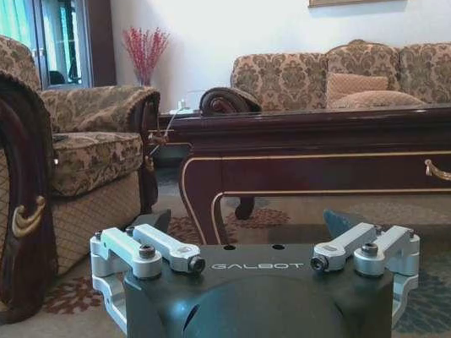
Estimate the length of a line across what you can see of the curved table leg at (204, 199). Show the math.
True span ≈ 9.9 cm
Edge pixels: (183, 201), (219, 199)
Apparent span = √((219 - 183)² + (201 - 199)²) = 36 px
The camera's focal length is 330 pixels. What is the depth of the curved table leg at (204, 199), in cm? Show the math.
Depth = focal length · true span / apparent span = 330 · 9.9 / 36 = 90.8 cm
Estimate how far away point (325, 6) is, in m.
2.83
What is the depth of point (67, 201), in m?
1.07
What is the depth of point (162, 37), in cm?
304.3
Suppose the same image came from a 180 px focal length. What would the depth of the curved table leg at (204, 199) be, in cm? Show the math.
Depth = focal length · true span / apparent span = 180 · 9.9 / 36 = 49.5 cm
